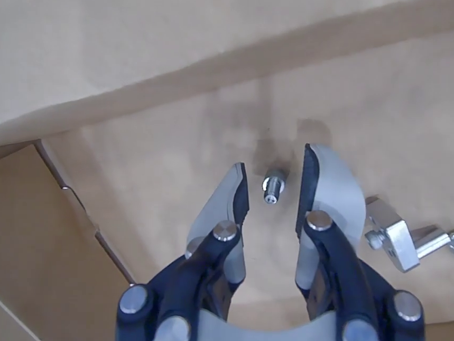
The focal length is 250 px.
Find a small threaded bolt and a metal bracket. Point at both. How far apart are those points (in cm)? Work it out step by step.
Small threaded bolt: pixel (272, 189), depth ≈ 13.2 cm
Metal bracket: pixel (400, 241), depth ≈ 12.4 cm
Offset in the image plane ≈ 6.6 cm
Depth offset = 13.2 - 12.4 = 0.8 cm
Distance = √(offset in the image plane² + depth offset²) = √(6.6² + 0.8²) = 6.6 cm
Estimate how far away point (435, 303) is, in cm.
17.1
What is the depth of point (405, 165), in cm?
12.9
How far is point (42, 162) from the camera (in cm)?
14.1
